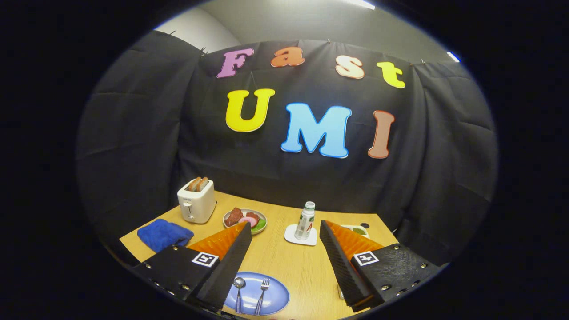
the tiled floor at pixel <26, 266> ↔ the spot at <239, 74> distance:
Tiled floor not visible.
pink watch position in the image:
No pink watch visible.
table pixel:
<284, 262>
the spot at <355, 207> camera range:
74 centimeters.
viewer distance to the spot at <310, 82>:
67 centimeters.
